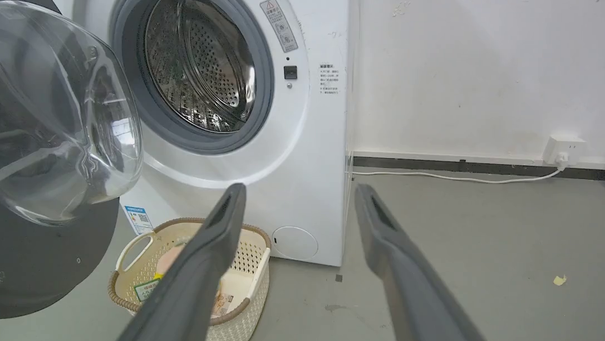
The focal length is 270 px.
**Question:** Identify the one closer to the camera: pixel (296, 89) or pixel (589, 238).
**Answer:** Pixel (296, 89)

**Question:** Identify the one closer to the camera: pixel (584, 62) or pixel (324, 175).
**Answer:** Pixel (324, 175)

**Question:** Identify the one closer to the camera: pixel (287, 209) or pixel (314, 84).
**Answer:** Pixel (314, 84)

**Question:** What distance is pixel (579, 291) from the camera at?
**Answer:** 23.6 in

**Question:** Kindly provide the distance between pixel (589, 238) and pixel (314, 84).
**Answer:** 34.6 in

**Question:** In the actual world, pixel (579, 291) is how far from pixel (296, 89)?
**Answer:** 30.5 in

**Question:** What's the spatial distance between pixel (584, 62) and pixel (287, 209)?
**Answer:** 38.3 in

